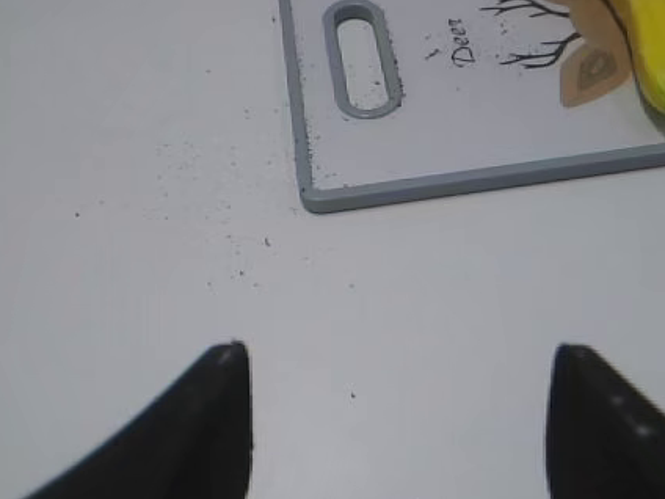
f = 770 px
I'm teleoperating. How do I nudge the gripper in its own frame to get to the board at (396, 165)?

3 millimeters to the right, 63 millimeters down and 314 millimeters forward.

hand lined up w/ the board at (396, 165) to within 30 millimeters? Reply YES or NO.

NO.

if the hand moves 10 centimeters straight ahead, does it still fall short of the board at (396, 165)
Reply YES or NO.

YES.

